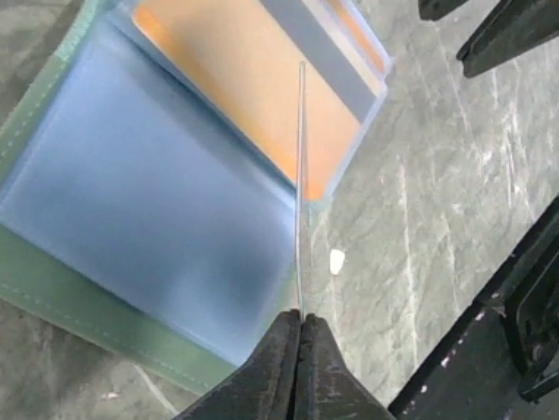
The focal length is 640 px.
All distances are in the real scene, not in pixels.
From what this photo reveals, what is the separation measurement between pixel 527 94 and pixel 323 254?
19.6cm

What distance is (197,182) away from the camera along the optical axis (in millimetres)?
193

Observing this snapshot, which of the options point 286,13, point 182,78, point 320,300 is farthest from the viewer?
point 320,300

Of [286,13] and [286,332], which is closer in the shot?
[286,332]

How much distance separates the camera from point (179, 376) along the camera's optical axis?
0.626 ft

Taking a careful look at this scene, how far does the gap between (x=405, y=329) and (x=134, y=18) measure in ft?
0.575

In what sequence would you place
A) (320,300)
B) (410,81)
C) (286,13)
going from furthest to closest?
(410,81)
(320,300)
(286,13)

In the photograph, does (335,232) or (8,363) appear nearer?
(8,363)

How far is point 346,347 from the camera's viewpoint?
0.827ft

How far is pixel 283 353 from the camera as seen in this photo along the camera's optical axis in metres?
0.113

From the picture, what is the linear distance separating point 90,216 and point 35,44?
0.156 ft

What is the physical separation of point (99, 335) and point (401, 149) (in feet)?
0.524

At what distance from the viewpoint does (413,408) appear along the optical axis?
28.1cm

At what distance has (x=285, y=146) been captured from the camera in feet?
0.690

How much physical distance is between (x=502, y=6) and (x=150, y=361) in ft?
0.443

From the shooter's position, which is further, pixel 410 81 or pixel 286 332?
pixel 410 81

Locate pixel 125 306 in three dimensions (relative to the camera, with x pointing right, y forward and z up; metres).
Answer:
(-0.042, 0.175, -0.026)

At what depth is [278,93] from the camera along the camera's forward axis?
207 mm

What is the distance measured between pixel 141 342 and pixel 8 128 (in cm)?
6.6

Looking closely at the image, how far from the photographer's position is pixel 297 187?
21.4 cm

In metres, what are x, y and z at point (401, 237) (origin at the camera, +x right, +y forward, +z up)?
(0.054, 0.278, -0.012)

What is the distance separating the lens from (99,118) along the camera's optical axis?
17.1 centimetres

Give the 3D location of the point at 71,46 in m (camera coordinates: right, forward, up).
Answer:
(-0.053, 0.170, 0.042)
